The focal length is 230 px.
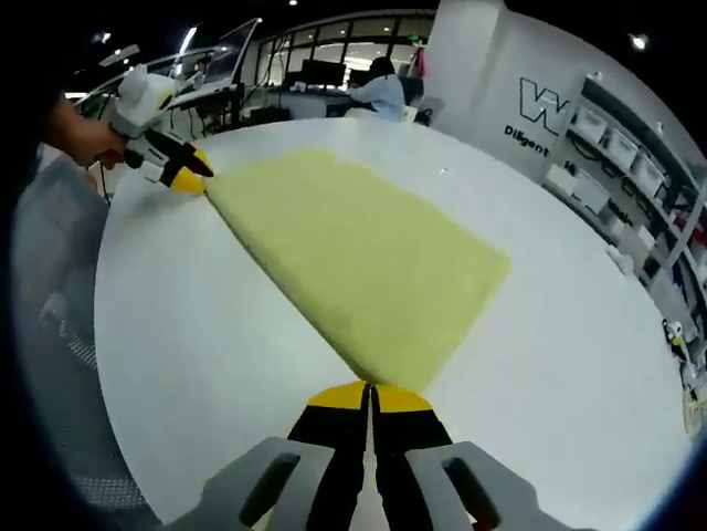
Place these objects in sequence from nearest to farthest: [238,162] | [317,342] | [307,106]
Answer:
1. [317,342]
2. [238,162]
3. [307,106]

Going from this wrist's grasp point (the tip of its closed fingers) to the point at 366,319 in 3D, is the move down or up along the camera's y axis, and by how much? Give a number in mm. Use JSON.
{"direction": "up", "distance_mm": 27}

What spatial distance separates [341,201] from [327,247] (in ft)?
0.267

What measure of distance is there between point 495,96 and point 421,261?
8.815ft

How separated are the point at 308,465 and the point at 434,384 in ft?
0.345

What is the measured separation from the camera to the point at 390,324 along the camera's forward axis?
0.157 metres

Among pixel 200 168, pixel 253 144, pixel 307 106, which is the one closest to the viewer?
pixel 200 168

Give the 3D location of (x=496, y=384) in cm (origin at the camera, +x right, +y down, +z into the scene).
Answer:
(9.3, 7.7, 13.6)

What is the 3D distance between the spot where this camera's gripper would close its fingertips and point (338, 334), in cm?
3.9

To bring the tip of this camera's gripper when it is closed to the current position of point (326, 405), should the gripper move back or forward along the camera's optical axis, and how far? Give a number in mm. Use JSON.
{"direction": "back", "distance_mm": 47}

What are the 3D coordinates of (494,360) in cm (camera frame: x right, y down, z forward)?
(9.7, 6.3, 15.1)

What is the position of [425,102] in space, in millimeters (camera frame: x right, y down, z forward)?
(589, -1738, 1807)

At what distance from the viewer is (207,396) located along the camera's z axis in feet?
0.321

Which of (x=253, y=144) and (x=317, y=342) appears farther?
(x=253, y=144)

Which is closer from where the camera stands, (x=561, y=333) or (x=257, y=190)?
(x=561, y=333)

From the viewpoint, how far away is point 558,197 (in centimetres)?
153.1

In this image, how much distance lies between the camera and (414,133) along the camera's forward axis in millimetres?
691

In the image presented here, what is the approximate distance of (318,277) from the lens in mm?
174

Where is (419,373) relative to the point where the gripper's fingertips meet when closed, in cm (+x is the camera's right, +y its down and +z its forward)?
(2.1, 0.5, 0.7)

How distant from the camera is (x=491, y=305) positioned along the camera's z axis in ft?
0.619

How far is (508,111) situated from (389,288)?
2.687m

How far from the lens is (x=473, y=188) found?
1.301 feet

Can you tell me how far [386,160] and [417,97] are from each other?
7.685 feet

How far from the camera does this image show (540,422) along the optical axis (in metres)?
0.115

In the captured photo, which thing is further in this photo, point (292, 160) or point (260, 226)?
point (292, 160)

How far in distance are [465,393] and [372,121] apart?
883 millimetres

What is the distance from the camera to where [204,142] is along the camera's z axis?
1.262 ft
